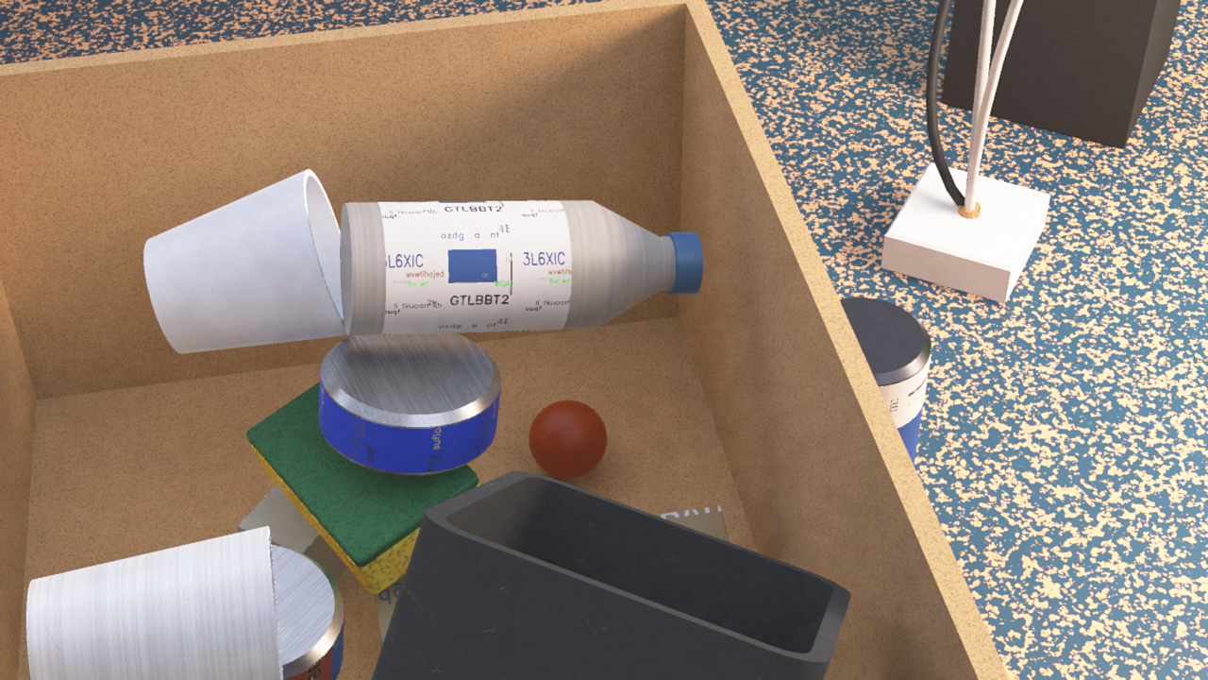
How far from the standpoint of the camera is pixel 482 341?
42.41 inches

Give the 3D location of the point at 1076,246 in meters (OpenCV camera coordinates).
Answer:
(0.300, -0.059, 1.147)

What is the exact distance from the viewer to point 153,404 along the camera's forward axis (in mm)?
1039

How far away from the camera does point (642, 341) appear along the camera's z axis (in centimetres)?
107.7

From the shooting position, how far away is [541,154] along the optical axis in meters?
1.00

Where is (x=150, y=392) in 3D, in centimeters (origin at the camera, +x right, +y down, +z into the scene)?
(-26.3, 3.0, 104.6)

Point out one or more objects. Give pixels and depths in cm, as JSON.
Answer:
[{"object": "bottle", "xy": [502, 266], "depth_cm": 82.4}, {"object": "ball", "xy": [567, 439], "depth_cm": 96.3}]

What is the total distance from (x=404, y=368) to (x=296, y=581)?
0.12 m

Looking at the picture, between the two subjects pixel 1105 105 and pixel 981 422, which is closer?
pixel 981 422

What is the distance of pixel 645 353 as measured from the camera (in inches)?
42.07

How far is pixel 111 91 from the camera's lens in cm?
92.0

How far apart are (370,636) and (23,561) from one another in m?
0.19

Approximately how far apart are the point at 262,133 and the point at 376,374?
18.4cm

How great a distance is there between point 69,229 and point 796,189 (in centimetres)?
47.3

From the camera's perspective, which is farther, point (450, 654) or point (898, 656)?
point (898, 656)

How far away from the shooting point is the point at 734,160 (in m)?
0.88

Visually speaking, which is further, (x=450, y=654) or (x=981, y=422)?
(x=981, y=422)

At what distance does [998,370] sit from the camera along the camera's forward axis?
3.476ft
